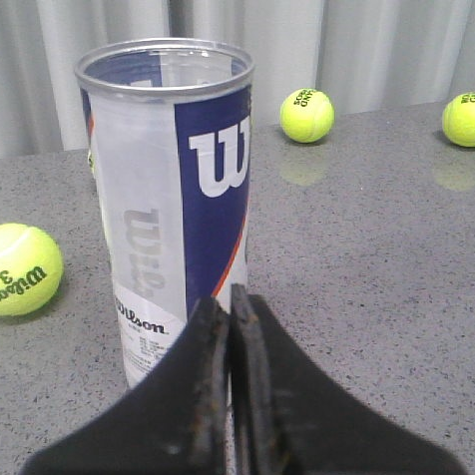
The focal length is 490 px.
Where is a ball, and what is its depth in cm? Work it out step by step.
Location: (12, 266)
Edges: (11, 224), (11, 315)
Span in pixels = 315 - 224 = 91 px
Actual span ≈ 6.5 cm
Depth = focal length * actual span / span in pixels = 490 * 6.5 / 91 = 35.0 cm
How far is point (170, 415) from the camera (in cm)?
6.9
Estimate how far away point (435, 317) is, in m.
0.369
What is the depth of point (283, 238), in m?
0.454
